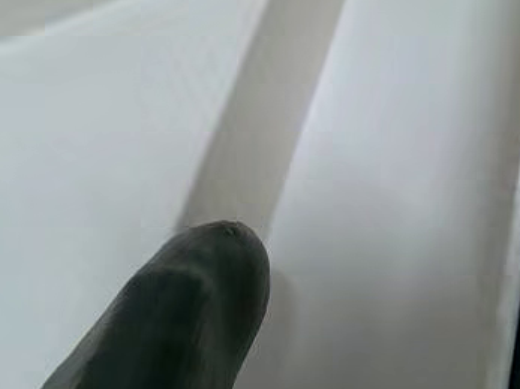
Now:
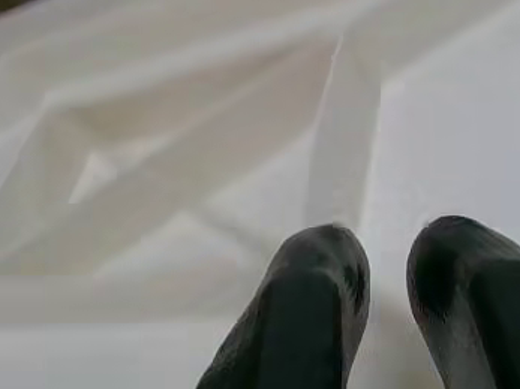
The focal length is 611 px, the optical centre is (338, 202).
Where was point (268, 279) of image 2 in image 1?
on the gripper
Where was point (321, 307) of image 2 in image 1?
on the gripper
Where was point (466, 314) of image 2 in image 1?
on the gripper
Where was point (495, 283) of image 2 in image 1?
on the gripper
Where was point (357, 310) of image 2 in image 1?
on the gripper
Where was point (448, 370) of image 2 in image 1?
on the gripper
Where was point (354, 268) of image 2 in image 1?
on the gripper
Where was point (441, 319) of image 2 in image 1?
on the gripper
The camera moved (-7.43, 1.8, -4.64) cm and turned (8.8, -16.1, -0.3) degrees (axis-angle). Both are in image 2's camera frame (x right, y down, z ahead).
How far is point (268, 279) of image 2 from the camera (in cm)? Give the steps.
Same point in image 1: it moves with the camera, so can't triangulate
Estimated depth ≈ 7.6 cm
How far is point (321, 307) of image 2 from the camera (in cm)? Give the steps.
Same point in image 1: it moves with the camera, so can't triangulate
Estimated depth ≈ 7.1 cm
